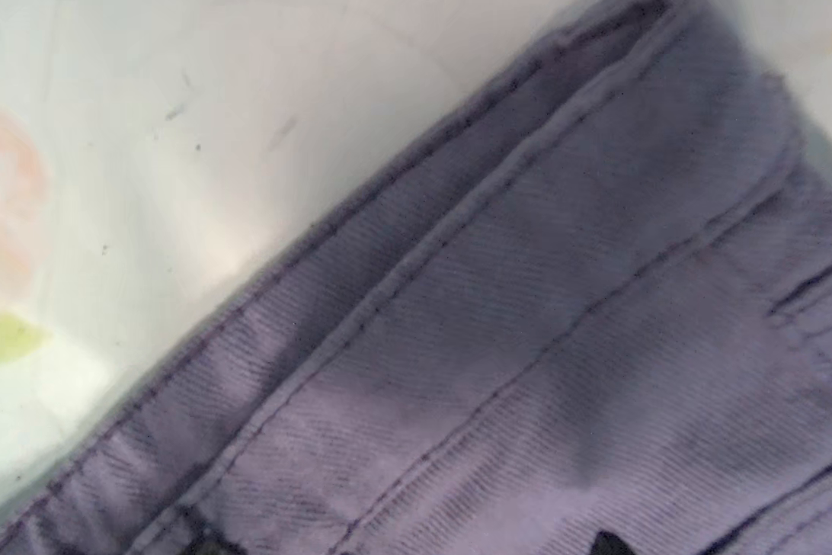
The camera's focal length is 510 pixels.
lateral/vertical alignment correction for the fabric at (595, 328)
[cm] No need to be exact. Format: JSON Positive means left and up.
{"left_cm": -4, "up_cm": 3}
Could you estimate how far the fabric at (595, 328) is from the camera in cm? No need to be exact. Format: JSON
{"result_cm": 10}
